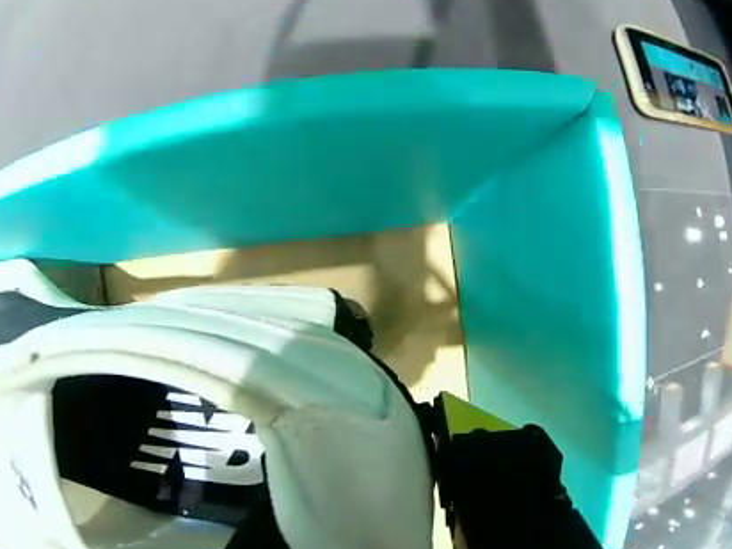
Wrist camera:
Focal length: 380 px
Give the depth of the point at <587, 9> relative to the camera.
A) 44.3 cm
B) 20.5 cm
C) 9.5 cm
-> B) 20.5 cm
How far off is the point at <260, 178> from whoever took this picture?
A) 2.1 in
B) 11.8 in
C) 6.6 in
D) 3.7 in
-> D) 3.7 in
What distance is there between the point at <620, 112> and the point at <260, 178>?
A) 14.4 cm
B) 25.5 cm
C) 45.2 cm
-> B) 25.5 cm
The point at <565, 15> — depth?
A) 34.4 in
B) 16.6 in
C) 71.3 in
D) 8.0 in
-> D) 8.0 in
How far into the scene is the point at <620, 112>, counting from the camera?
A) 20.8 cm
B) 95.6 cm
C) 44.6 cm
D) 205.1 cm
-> A) 20.8 cm
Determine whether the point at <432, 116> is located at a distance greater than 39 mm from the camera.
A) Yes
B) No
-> A) Yes
